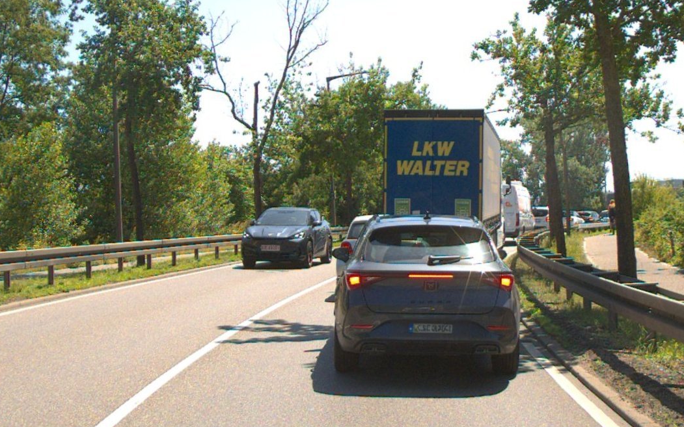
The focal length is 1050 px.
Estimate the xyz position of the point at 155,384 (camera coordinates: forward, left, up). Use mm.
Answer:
(9058, 1600, -1401)

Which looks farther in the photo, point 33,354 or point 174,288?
point 174,288

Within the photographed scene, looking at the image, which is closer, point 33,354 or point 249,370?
point 249,370

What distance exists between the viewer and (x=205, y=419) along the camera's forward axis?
297 inches

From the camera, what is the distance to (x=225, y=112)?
38.6 meters

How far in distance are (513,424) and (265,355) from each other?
409 centimetres

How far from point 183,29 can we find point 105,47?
2.87 m

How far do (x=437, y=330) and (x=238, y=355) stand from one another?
2.75 m

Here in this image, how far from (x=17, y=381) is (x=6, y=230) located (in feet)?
94.1

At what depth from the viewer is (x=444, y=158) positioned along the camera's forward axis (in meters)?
26.8

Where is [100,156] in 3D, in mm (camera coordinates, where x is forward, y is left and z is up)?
(39950, 9174, 2047)

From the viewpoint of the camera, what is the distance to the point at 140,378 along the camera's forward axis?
945 cm

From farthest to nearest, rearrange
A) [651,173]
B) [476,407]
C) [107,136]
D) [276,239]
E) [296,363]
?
1. [651,173]
2. [107,136]
3. [276,239]
4. [296,363]
5. [476,407]

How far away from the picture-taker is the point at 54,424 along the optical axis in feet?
24.2

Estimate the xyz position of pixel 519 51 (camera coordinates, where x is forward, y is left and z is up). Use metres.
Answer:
(24.35, -4.11, 3.59)

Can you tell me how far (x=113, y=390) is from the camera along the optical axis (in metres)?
8.73

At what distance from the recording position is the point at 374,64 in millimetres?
49407

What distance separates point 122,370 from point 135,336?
2.69 meters

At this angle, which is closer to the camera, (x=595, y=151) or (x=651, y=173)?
(x=595, y=151)

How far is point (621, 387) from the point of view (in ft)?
28.8

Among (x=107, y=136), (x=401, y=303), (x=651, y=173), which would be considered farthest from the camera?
(x=651, y=173)

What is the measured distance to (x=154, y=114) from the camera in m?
27.4

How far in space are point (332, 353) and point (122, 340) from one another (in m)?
2.55
